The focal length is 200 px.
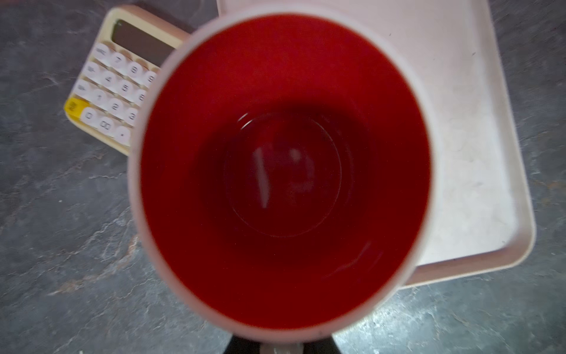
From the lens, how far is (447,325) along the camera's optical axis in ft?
0.672

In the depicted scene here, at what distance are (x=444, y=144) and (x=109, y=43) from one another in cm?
35.4

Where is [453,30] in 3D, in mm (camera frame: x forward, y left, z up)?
(212, -184, 144)

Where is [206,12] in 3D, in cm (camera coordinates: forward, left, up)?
(22.1, 8.2, 16.9)

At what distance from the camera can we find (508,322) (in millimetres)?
204

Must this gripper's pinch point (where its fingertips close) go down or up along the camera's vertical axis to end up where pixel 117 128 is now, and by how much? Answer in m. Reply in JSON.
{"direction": "up", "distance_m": 0.093}

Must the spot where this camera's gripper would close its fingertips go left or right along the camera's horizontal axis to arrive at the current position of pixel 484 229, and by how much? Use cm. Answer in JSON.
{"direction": "right", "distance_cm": 21.1}

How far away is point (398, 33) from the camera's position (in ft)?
0.698

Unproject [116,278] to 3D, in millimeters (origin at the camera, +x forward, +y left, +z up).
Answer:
(211, 174, -101)

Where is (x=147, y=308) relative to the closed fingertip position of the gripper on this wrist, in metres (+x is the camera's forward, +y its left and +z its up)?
(0.115, 0.139, -0.080)

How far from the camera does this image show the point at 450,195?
20.7cm

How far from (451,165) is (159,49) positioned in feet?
1.036

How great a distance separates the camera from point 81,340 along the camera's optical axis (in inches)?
8.23

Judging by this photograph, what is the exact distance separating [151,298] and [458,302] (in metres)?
0.320

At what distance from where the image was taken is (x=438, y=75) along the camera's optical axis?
21.1cm

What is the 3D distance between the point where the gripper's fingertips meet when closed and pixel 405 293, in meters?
0.183

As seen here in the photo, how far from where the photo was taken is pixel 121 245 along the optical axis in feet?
0.697

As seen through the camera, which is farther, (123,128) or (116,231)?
(116,231)

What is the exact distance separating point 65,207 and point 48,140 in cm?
7.1

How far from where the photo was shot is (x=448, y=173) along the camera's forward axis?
20.7 centimetres

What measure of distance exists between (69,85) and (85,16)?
0.246 feet

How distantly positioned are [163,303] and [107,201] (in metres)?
0.118

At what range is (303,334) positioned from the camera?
58mm
